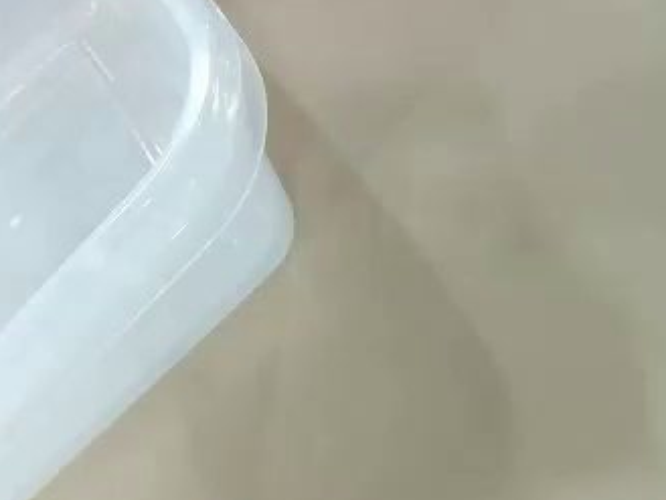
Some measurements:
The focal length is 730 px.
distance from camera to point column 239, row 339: 26.2 cm
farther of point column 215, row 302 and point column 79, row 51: point column 79, row 51
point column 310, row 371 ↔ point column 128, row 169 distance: 10.7 cm
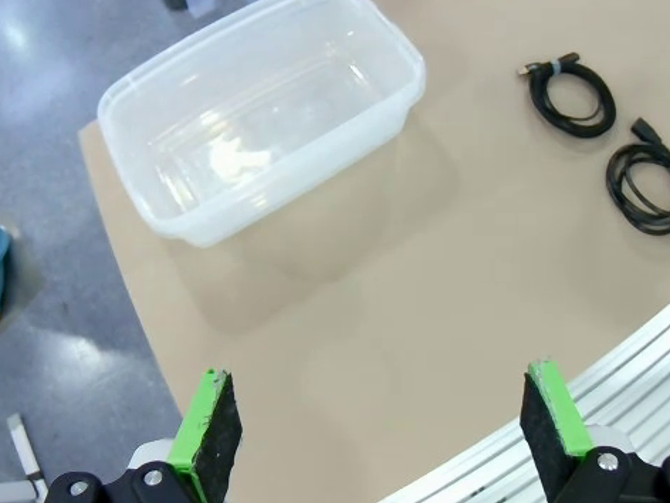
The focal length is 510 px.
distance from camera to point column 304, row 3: 57.5 cm
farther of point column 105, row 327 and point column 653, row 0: point column 105, row 327
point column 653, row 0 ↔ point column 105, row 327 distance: 165.4 cm
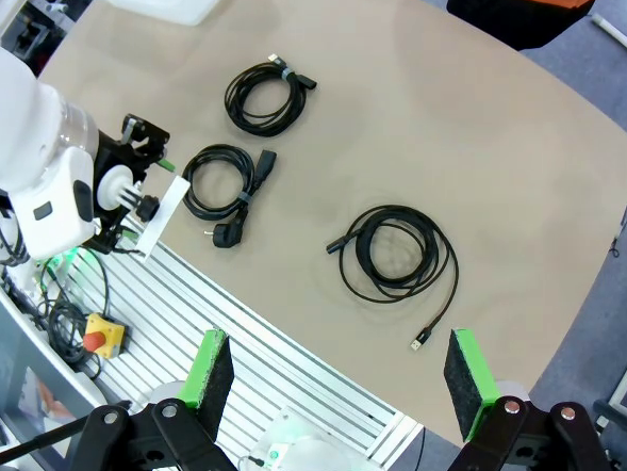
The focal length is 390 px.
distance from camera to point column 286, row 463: 62.7 cm
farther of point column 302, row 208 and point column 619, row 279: point column 619, row 279
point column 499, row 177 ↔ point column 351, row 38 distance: 33.0 cm
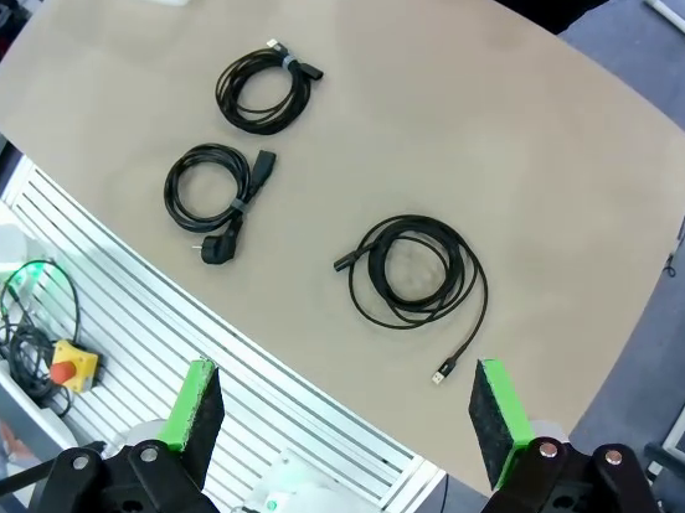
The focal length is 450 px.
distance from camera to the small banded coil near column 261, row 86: 59.6 cm
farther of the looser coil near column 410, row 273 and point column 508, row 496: the looser coil near column 410, row 273
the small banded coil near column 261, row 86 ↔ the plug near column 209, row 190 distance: 16.4 cm
